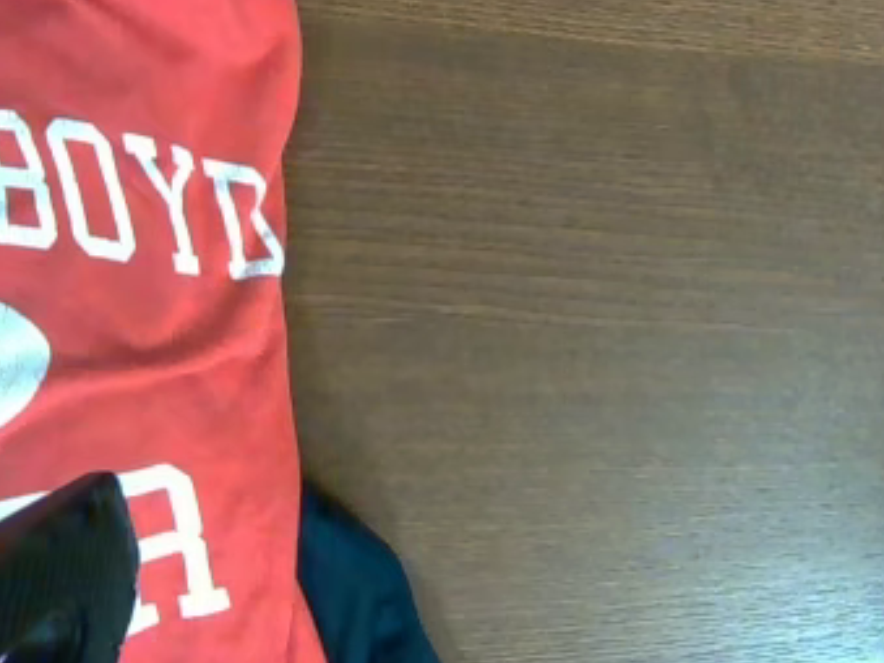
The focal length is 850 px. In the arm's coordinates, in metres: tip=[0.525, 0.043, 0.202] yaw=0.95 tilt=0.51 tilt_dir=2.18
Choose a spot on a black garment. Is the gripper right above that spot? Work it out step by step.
Black garment: at (376, 646)
Spot straight below the gripper: (438, 324)
Gap right in the image ≈ -0.019 m
Gap up in the image ≈ -0.109 m
Image right, in the arm's axes = (cos(yaw), sin(yaw)) = (cos(0.95), sin(0.95)) = (0.582, 0.813)
Image up, in the arm's axes = (-sin(yaw), cos(yaw)) = (-0.813, 0.582)
Move = gap right × image right + gap up × image up = -0.019 × (0.582, 0.813) + (-0.109) × (-0.813, 0.582) = (0.078, -0.079) m
Goal = tip + move = (0.525, 0.043) + (0.078, -0.079) = (0.603, -0.036) m
Distance to move = √(0.078² + (-0.079)²) = 0.111 m
Lined up (within 0.02 m)? 0.111 ≥ 0.02, so no
